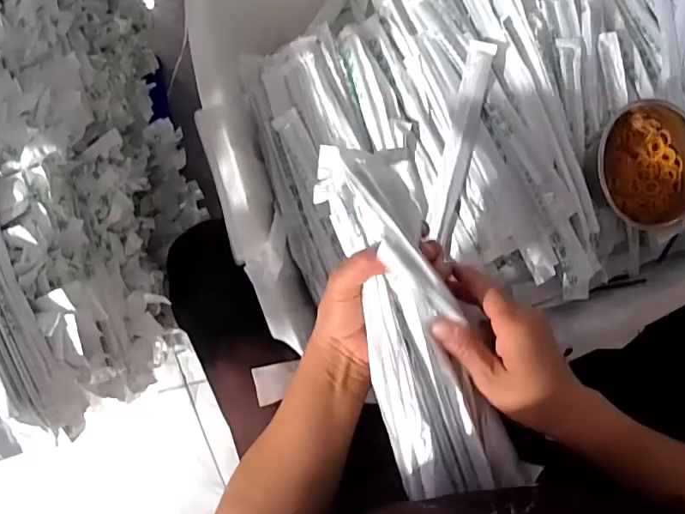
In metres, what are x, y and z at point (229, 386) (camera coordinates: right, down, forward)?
(-0.102, 0.117, 0.459)

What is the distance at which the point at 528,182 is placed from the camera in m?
0.515

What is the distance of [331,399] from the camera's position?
15.06 inches

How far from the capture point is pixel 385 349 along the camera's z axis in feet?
1.153

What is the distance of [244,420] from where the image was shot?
45.8cm

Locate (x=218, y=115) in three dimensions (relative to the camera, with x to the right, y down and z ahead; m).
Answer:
(-0.117, -0.129, 0.471)

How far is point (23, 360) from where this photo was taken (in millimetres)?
343

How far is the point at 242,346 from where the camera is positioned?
1.516 ft

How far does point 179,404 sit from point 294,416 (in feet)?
2.058

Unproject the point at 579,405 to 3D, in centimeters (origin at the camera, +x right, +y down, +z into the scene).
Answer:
(14.6, 9.7, 29.8)

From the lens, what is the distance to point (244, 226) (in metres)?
0.464

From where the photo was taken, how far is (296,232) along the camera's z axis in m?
0.529

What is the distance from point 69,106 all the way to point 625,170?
558 mm

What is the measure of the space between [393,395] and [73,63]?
403 millimetres

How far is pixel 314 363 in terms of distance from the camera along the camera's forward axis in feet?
1.288
